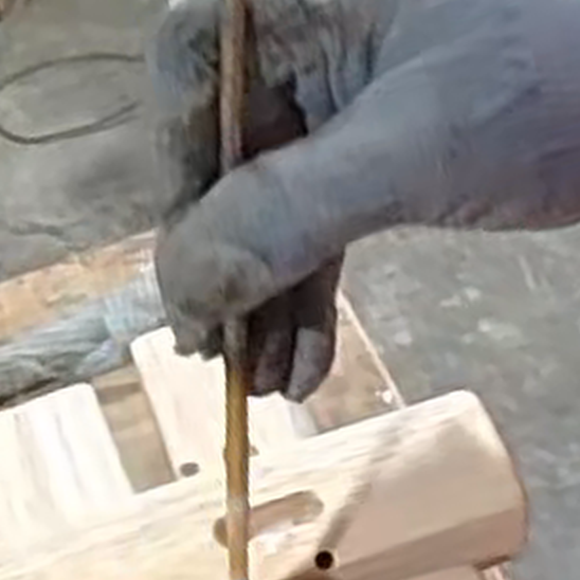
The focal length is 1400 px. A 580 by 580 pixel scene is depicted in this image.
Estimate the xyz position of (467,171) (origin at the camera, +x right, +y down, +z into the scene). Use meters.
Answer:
(0.035, -0.023, 0.273)

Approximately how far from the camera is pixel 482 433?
0.365m

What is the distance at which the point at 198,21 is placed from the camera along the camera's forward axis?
0.274m

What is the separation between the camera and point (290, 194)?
269mm

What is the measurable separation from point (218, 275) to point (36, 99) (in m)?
1.713

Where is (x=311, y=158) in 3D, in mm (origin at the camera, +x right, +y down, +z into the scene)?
(4, -26, 273)

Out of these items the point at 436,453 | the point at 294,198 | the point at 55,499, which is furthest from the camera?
the point at 55,499

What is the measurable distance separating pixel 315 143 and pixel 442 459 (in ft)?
0.381

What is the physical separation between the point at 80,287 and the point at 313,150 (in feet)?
1.094

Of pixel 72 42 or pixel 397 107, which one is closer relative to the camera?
pixel 397 107

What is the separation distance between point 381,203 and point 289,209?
0.060 ft

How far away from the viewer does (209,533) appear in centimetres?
35.2

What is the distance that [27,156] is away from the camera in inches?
71.81

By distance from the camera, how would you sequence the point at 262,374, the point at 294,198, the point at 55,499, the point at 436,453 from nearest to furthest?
the point at 294,198, the point at 262,374, the point at 436,453, the point at 55,499

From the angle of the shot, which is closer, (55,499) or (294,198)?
(294,198)

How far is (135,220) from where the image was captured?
70.97 inches

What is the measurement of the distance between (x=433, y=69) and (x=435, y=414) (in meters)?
0.123

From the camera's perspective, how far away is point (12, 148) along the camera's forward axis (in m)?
1.840

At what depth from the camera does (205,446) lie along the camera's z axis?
404 mm

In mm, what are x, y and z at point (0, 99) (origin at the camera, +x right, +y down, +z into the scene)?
(-392, -258, 1921)

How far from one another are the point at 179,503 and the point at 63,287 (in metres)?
0.249

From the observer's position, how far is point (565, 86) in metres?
0.280

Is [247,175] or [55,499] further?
[55,499]
